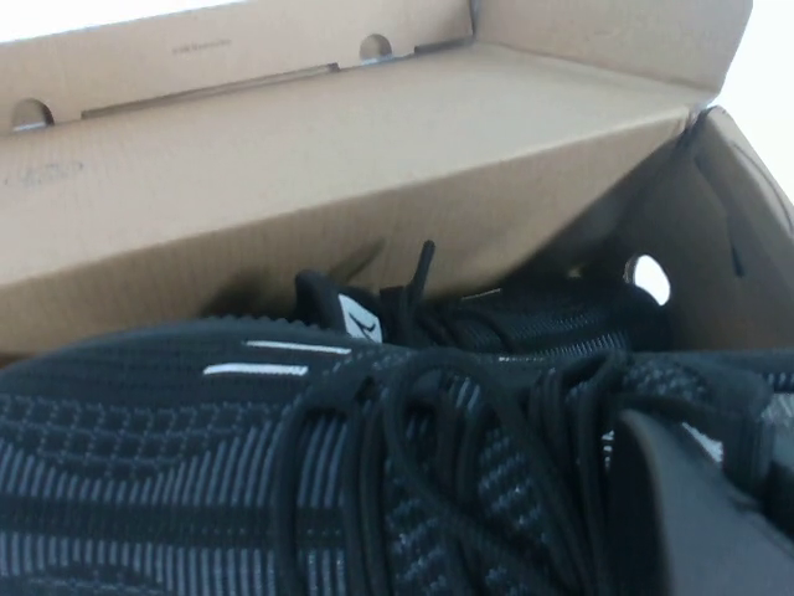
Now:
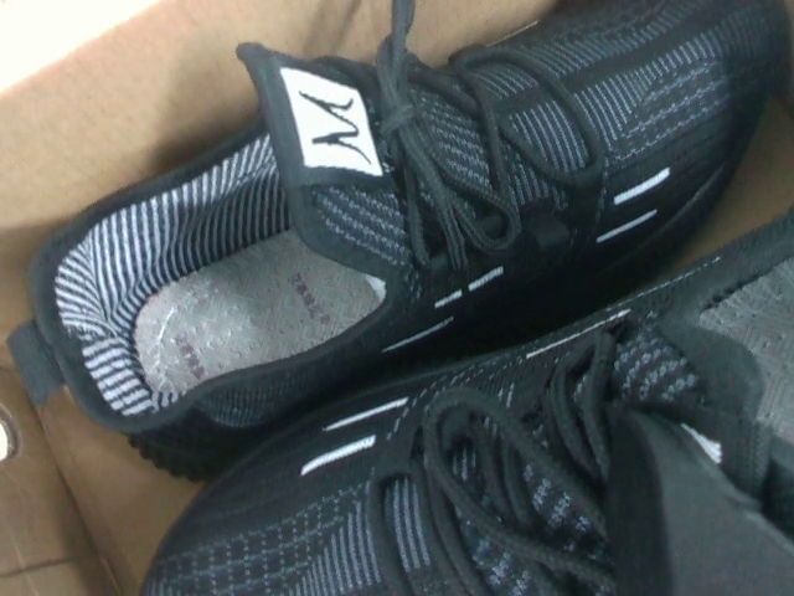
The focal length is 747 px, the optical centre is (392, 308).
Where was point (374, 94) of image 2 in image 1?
[390, 325]
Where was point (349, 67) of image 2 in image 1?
[375, 300]
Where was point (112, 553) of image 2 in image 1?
out of view
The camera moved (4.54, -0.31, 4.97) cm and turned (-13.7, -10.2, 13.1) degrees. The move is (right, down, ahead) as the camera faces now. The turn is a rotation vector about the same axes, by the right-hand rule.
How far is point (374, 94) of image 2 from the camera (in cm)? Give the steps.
Same point in image 1: (390, 325)
Lens distortion: small
Without the rotation = (390, 325) rotated by (13.7, 10.2, -13.1) degrees = (508, 128)
Disparity in x = 508 − 374 = 134 px
Pixels from centre = 508 − 392 = 116 px
Depth = (focal length × move right − pixels from centre × move ahead) ÷ disparity = (747 × 4.54 − 116 × 4.97) ÷ 134 = (3391.38 − 576.52) ÷ 134 = 2814.86 ÷ 134 = 21.0 cm
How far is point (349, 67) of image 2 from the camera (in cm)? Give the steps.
Same point in image 1: (375, 300)
Lens distortion: small
Without the rotation = (375, 300) rotated by (13.7, 10.2, -13.1) degrees = (487, 106)
Disparity in x = 487 − 349 = 138 px
Pixels from centre = 487 − 392 = 95 px
Depth = (focal length × move right − pixels from centre × move ahead) ÷ disparity = (747 × 4.54 − 95 × 4.97) ÷ 138 = (3391.38 − 472.15) ÷ 138 = 2919.23 ÷ 138 = 21.2 cm
